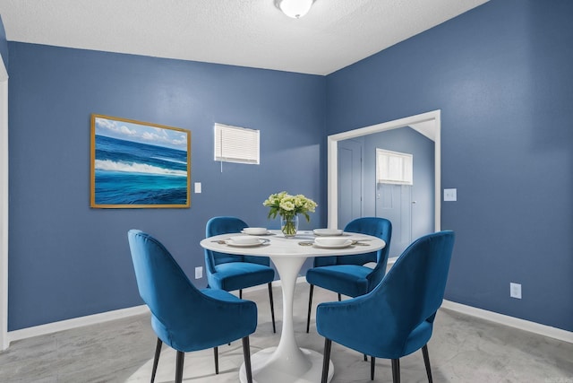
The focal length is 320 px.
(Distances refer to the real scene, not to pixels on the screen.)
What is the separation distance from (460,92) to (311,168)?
1.93 m

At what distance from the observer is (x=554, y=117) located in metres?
2.51

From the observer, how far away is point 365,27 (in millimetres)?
3066

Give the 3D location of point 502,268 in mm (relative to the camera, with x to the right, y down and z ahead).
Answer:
(1868, 665, 2783)

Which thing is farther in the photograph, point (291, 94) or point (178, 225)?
point (291, 94)

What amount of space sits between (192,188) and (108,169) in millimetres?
800

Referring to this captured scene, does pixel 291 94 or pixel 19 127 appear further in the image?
pixel 291 94

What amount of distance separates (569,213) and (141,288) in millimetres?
2980

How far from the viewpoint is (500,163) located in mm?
2809

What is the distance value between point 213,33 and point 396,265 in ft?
8.54

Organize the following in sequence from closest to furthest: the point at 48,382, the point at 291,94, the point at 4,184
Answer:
the point at 48,382
the point at 4,184
the point at 291,94

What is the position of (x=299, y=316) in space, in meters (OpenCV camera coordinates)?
(0.12, 1.12, 2.90)

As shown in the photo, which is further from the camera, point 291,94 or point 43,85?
point 291,94

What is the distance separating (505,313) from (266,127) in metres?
3.03

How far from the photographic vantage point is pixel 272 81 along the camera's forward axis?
3982 millimetres

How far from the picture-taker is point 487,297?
2.86 m

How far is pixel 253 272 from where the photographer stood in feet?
8.15

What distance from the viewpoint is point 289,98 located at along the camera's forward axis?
4129 millimetres

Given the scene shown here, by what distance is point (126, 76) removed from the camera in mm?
3002

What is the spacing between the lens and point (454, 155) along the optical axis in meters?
3.14

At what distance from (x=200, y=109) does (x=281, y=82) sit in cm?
116

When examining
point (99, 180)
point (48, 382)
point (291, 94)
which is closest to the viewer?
point (48, 382)

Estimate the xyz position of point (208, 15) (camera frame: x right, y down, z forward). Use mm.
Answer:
(-638, -1428, 2621)
